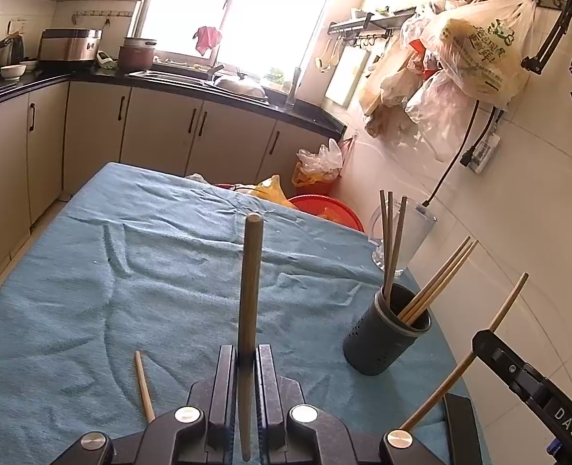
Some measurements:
What's the distance to the dark grey utensil holder near (385, 332) from the camera position?
[A] 0.33 metres
[B] 0.63 metres
[A]

distance from camera to the spot at (221, 33)?
[A] 0.70 metres
[B] 1.52 metres
[C] 3.31 metres
[B]

Estimate depth: the blue cloth near (74, 301).
[A] 0.10 metres
[B] 0.16 metres
[C] 0.06 metres
[D] 0.27 metres
[D]

Quick one: depth of the spot at (288, 357)?
[A] 0.34 metres
[B] 0.51 metres
[A]

